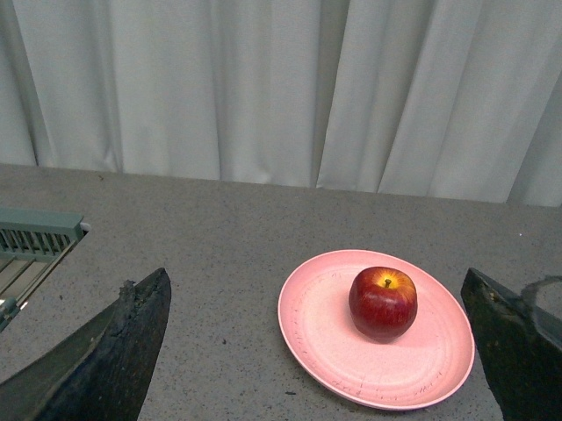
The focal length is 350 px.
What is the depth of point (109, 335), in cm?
7.1
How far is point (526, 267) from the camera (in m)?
0.552
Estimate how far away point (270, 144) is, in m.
0.700
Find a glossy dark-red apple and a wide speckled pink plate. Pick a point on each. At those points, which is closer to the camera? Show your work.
Glossy dark-red apple: at (384, 303), depth ≈ 37.6 cm
Wide speckled pink plate: at (325, 329), depth ≈ 42.3 cm
Compare the depths: 37.6 < 42.3
Closer to the camera: glossy dark-red apple
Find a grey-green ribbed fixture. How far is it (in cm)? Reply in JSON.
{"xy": [35, 238], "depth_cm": 60.1}
